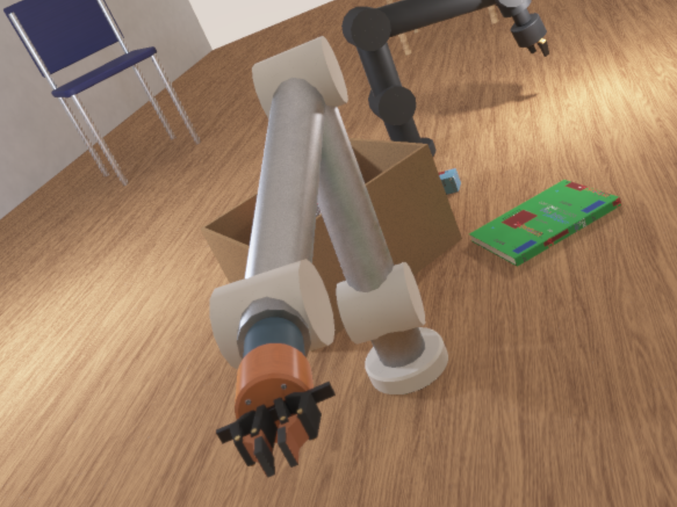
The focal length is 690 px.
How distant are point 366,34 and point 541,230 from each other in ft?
2.348

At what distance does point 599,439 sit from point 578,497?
9.1cm

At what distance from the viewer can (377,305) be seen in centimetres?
102.8

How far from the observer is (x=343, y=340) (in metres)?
1.281

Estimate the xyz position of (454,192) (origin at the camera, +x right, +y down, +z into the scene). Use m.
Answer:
(0.272, -0.145, 1.633)

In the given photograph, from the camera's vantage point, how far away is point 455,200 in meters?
1.600

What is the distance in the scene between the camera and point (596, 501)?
794 mm

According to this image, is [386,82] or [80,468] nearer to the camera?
[80,468]

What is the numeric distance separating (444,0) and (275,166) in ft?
3.475

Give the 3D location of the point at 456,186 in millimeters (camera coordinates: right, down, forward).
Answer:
(277, -158, 1626)

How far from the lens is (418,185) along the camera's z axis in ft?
4.417

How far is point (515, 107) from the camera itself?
1.958 meters

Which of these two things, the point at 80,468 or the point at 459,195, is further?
the point at 459,195

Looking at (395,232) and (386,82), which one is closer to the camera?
(395,232)

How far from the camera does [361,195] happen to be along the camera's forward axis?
102.3 centimetres

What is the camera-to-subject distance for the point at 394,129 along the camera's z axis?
6.055 feet

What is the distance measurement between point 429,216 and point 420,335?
34.5cm
